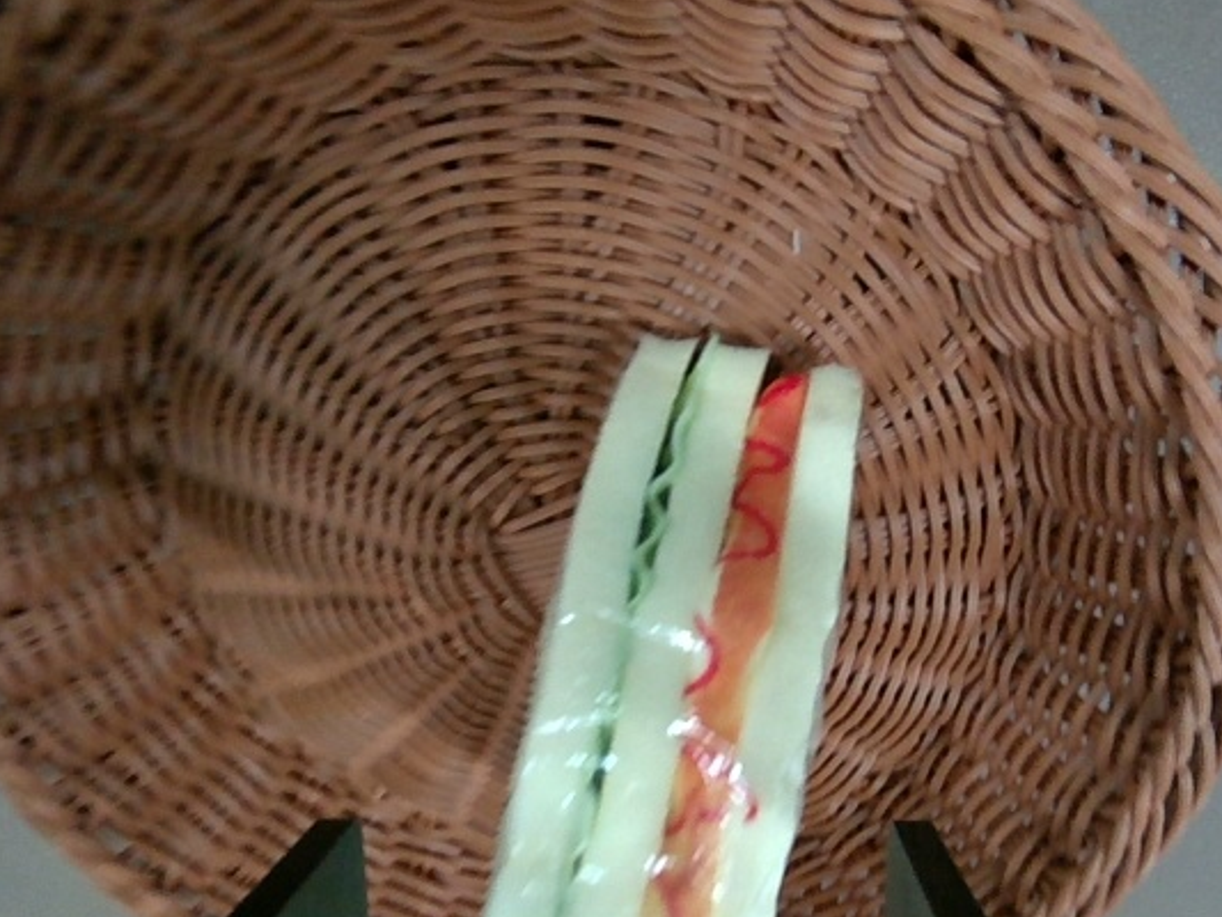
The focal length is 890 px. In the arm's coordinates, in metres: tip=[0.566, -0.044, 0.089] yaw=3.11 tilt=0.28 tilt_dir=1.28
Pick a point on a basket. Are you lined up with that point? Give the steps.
Basket: at (317, 255)
Where the gripper would land: (632, 833)
Gap right in the picture ≈ -0.076 m
Gap up in the picture ≈ 0.094 m
Picture right, in the arm's axes = (cos(yaw), sin(yaw)) = (cos(3.11), sin(3.11)) = (-1.000, 0.032)
Picture up, in the arm's axes = (-sin(yaw), cos(yaw)) = (-0.032, -1.000)
Move = gap right × picture right + gap up × picture up = -0.076 × (-1.000, 0.032) + 0.094 × (-0.032, -1.000) = (0.073, -0.096) m
New position = tip + move = (0.566, -0.044) + (0.073, -0.096) = (0.639, -0.140) m
Distance to move = √(0.073² + (-0.096)²) = 0.121 m
Lined up (within 0.02 m)? 0.121 ≥ 0.02, so no
